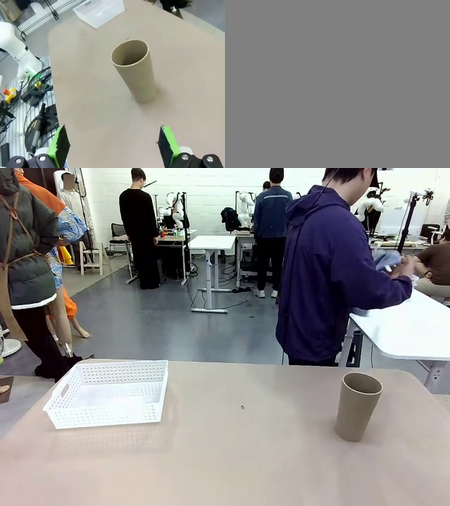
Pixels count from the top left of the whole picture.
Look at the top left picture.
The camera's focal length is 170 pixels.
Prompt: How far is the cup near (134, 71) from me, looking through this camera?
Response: 34.2 cm.

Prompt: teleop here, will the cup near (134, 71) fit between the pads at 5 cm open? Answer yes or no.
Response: No.

